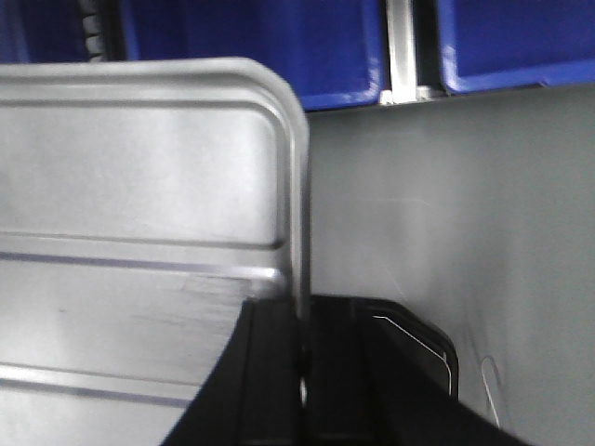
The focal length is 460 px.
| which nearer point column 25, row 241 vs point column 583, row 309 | point column 25, row 241 |
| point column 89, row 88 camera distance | 13 centimetres |
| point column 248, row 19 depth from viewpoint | 82 centimetres |
